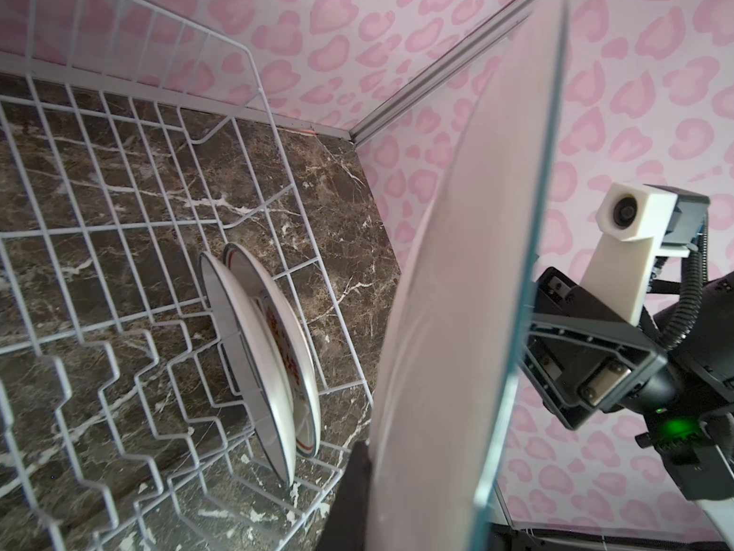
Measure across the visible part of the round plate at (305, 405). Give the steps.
Real size ≈ 15.5 cm
Edge pixels: (243, 248), (320, 440)
Apparent size = √((320 − 243)² + (440 − 248)²) = 207 px
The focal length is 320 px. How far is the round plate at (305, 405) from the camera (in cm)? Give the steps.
Distance from the camera = focal length × real size ÷ apparent size = 320 × 15.5 ÷ 207 = 24.0 cm
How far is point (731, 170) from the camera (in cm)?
50.7
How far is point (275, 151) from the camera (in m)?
0.529
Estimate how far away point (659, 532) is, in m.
0.672
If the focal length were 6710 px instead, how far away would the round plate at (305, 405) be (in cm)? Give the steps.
Distance from the camera = focal length × real size ÷ apparent size = 6710 × 15.5 ÷ 207 = 502.4 cm
